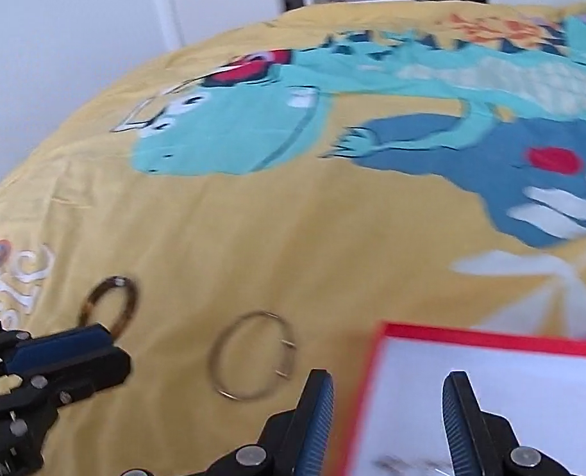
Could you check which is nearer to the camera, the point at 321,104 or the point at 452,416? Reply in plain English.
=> The point at 452,416 is the nearer one.
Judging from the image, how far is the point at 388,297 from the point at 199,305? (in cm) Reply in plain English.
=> Straight line: 15.4 cm.
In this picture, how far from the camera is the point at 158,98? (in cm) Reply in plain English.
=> 76.6 cm.
